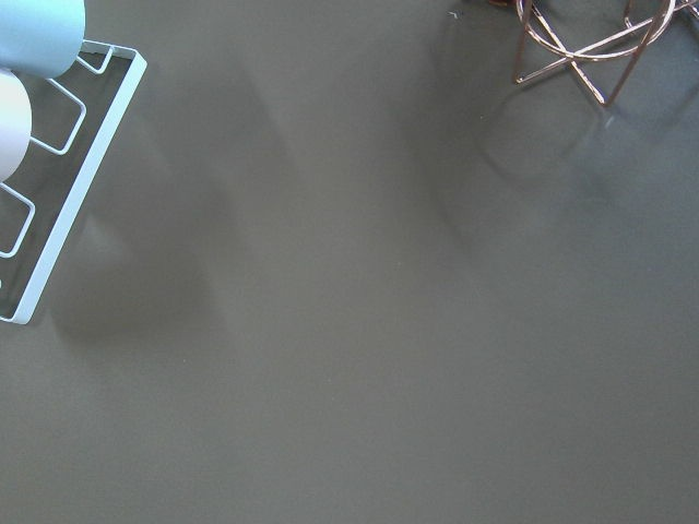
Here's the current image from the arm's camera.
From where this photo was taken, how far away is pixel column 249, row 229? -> ~0.355 meters
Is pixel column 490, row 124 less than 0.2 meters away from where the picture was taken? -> Nope
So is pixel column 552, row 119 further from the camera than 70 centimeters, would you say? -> Nope
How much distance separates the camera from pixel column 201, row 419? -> ~0.324 meters
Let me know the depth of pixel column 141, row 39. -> ~0.421 meters
